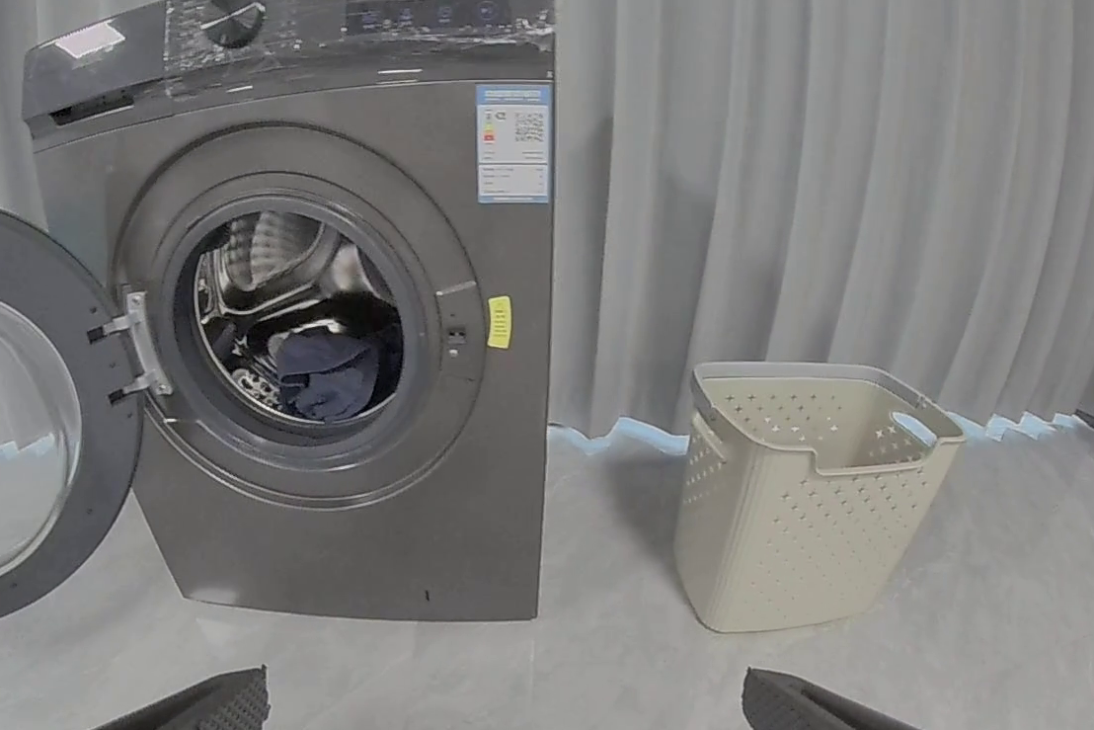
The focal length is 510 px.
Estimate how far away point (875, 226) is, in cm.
97.2
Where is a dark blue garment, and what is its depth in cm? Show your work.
Position in the image: (329, 372)
Endpoints: (280, 376), (377, 376)
Size in the image = 377 - 280 = 97 px
Physical size ≈ 13.6 cm
Depth = focal length · physical size / size in the image = 510 · 13.6 / 97 = 71.5 cm
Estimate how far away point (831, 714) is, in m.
0.07
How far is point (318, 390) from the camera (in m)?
0.67
